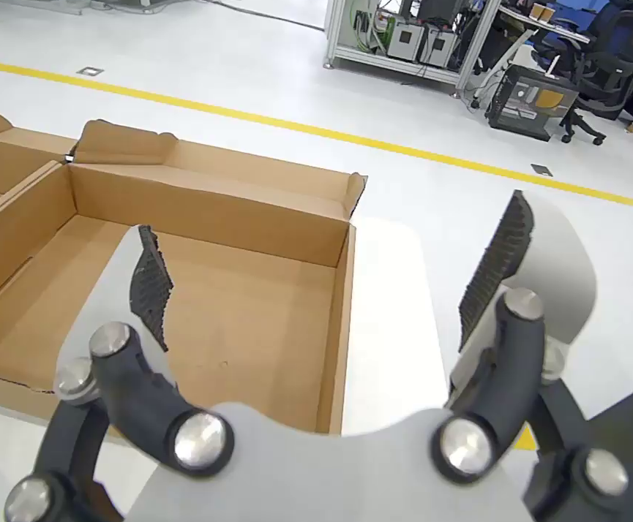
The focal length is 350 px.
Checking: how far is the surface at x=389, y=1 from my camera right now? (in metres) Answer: 2.634 m
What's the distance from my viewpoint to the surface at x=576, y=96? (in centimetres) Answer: 234.3 cm
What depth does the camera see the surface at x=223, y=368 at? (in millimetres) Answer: 320 mm
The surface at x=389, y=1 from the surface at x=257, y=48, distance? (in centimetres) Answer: 119.7 cm
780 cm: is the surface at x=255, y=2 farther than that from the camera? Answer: No
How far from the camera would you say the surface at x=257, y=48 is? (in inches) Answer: 109.1 in
